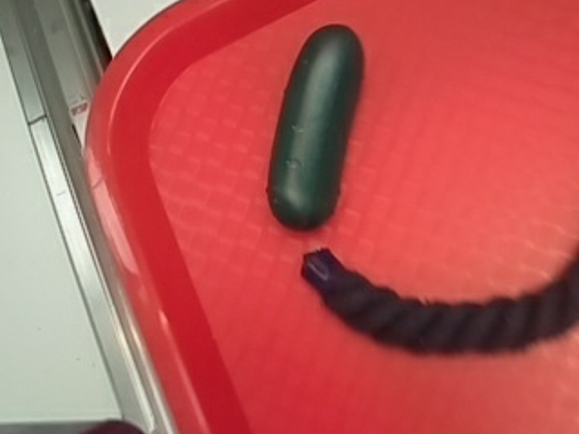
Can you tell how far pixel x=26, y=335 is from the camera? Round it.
Depth: 9 in.

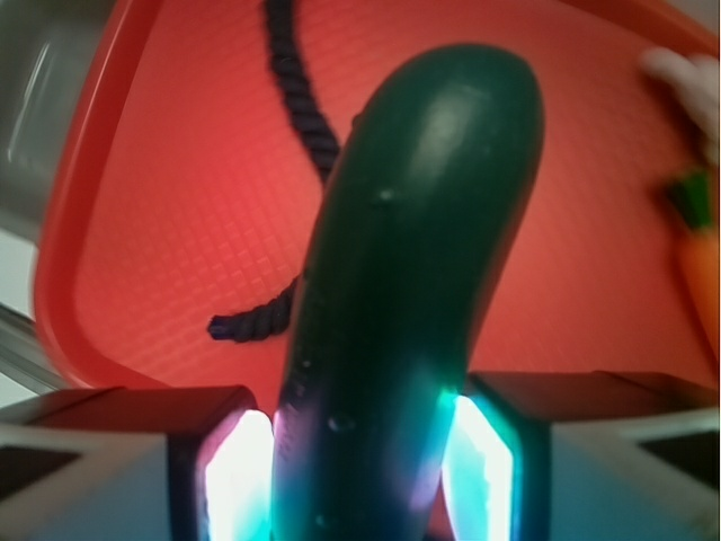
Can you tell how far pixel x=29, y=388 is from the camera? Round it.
Depth: 9 in.

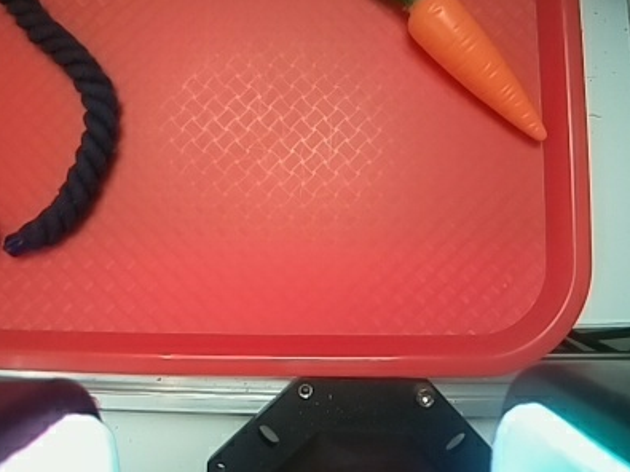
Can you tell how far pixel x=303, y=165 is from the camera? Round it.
Depth: 11 in.

